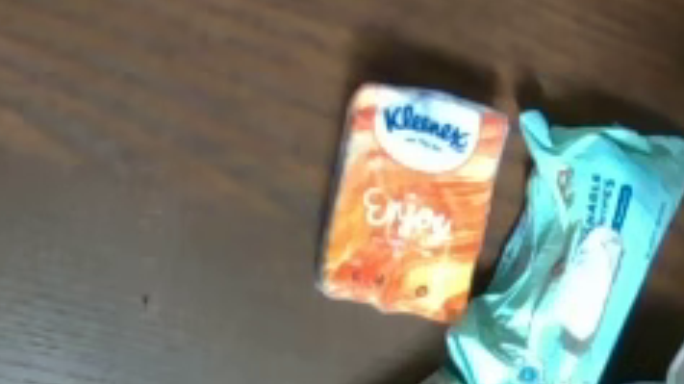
Someone meant to say 'the right one' of the orange packet seen at (422, 140) and the teal packet seen at (538, 330), as the camera sees them, but said 'the left one' by mistake. Which did they intend, the teal packet seen at (538, 330) or the orange packet seen at (422, 140)?
=> the teal packet
Suppose the image were accidentally flipped top-to-bottom. On which side of centre would the teal packet seen at (538, 330) then be, left or right?
=> right
